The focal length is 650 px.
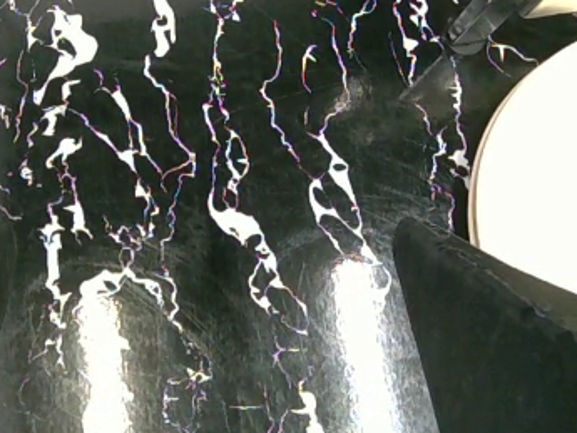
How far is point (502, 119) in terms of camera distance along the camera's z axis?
1.140ft

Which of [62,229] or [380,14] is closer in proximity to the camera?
[62,229]

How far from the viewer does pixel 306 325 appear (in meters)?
0.351

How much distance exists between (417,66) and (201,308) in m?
0.179

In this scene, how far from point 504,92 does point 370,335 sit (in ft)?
0.503

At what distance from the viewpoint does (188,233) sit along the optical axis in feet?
1.148

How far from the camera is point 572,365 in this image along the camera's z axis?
0.087m

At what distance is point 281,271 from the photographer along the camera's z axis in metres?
0.353

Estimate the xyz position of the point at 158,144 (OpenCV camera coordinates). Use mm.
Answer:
(-72, -40, 353)

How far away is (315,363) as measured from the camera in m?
0.350

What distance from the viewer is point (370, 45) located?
1.210 feet

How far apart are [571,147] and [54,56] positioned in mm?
286

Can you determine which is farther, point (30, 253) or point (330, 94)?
point (330, 94)

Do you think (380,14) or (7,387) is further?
(380,14)

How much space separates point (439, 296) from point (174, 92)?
257mm

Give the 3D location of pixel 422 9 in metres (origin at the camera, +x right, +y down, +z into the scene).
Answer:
(0.076, -0.119, 0.373)

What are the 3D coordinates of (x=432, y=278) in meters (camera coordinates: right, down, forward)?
(0.029, 0.012, 0.137)

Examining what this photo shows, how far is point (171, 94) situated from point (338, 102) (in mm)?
93

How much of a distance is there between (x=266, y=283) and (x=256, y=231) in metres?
0.028

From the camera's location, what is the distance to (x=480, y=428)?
0.379ft

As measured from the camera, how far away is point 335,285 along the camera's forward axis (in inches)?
13.95
